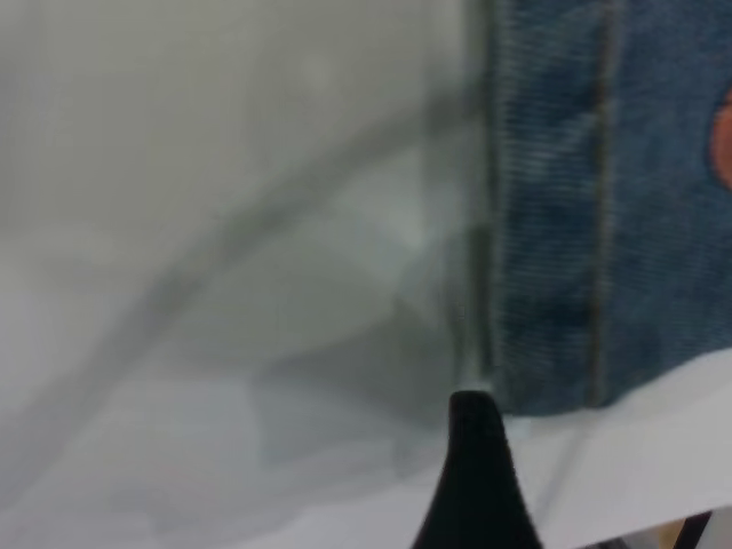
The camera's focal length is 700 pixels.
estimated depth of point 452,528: 3.3 in
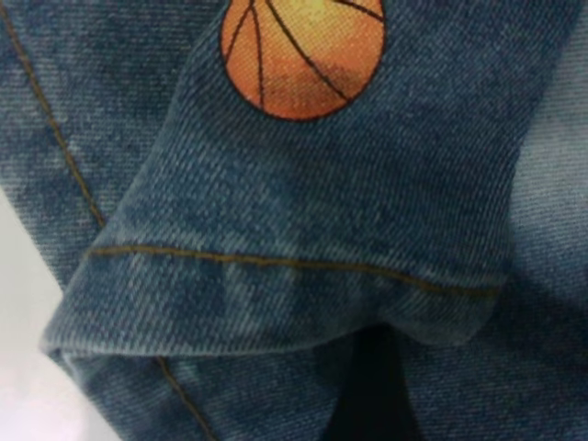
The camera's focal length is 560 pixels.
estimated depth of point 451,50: 4.8 in
